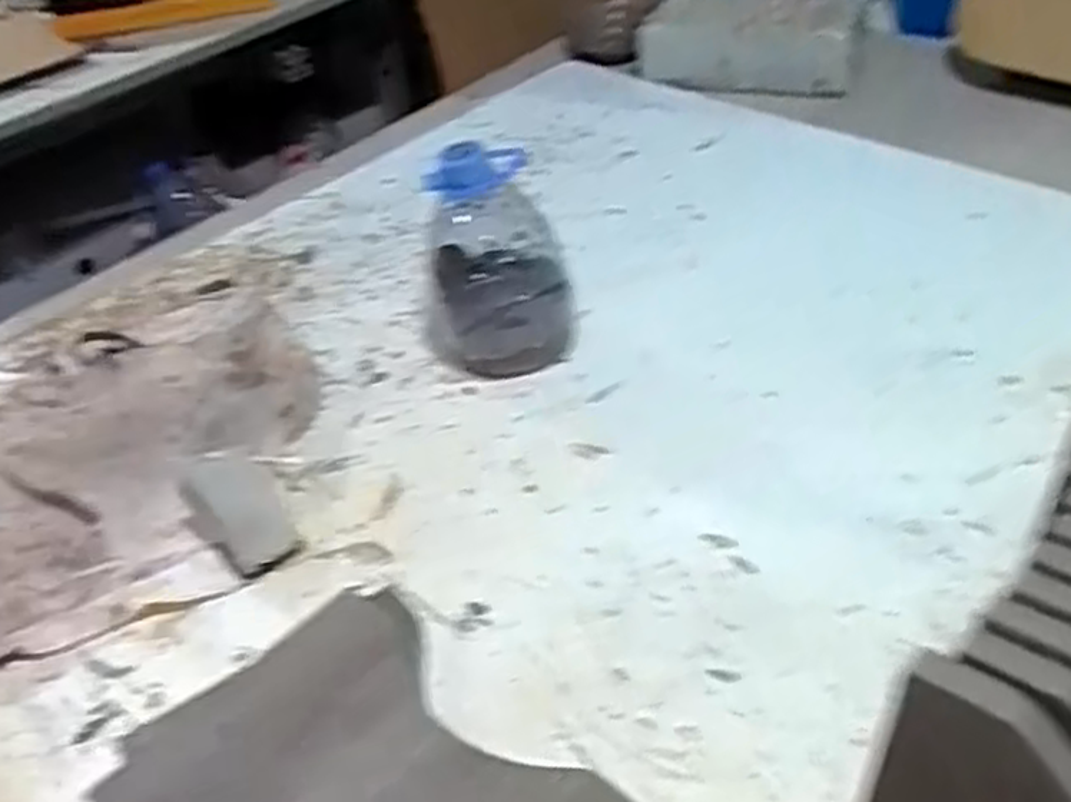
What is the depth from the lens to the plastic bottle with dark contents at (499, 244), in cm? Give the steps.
Edge pixels: (497, 148), (503, 378)
True size across the line of sight: about 14.8 cm
Apparent size = sqrt((503 - 497)^2 + (378 - 148)^2) = 230 px
Focal length: about 1000 px
Distance = focal length * true size / apparent size = 1000 * 14.8 / 230 = 64.3 cm
